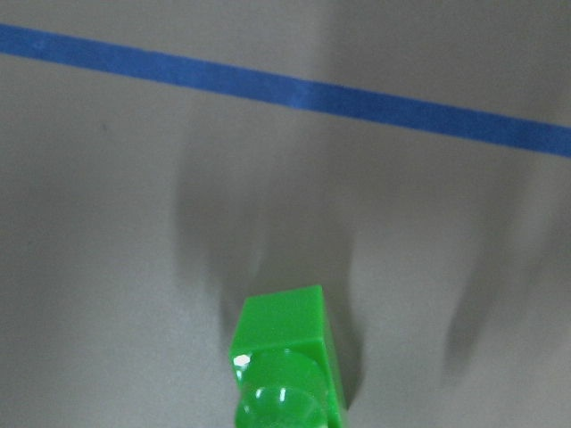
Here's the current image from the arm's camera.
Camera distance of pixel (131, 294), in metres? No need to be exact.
0.18 metres
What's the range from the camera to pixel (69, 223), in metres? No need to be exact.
0.17 metres
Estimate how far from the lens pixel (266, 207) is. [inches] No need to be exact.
6 inches
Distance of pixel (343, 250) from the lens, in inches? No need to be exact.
6 inches
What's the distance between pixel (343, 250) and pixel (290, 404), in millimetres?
64 millimetres
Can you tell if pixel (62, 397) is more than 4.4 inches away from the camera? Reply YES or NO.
YES
